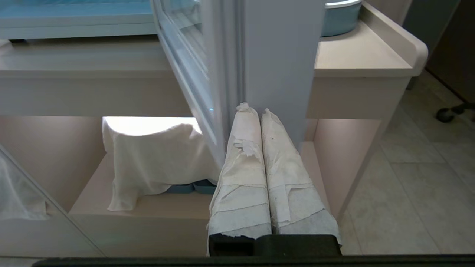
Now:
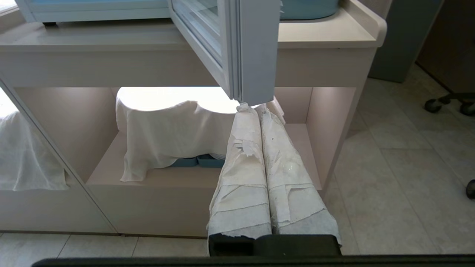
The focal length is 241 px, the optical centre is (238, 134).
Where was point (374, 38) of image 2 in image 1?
[411, 66]
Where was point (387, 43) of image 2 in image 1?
hidden
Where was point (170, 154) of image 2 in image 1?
[163, 180]
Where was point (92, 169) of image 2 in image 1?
[77, 196]
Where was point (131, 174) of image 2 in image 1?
[120, 203]
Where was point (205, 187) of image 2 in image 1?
[202, 219]
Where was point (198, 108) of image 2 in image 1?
[193, 132]
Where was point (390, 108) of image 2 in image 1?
[400, 118]
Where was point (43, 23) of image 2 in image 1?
[10, 40]
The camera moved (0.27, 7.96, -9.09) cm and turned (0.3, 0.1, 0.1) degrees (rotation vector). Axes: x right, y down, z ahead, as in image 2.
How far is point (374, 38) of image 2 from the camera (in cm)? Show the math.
Same point in image 1: (411, 66)
Lens distortion: small
With the camera's turn undone = (411, 66) rotated by (-0.3, -0.1, -0.1) degrees = (410, 67)
Disparity in x = 410 - 374 = 36 px
Pixels from centre = 410 - 238 = 172 px
Depth = (focal length * move right - pixels from centre * move ahead) / disparity = (241 * 0.27 - 172 * (-9.09)) / 36 = (65.07 - (-1563.48)) / 36 = 1628.55 / 36 = 45.2 cm
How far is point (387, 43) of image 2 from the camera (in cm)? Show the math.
Same point in image 1: hidden, so can't triangulate
Depth: about 184.8 cm
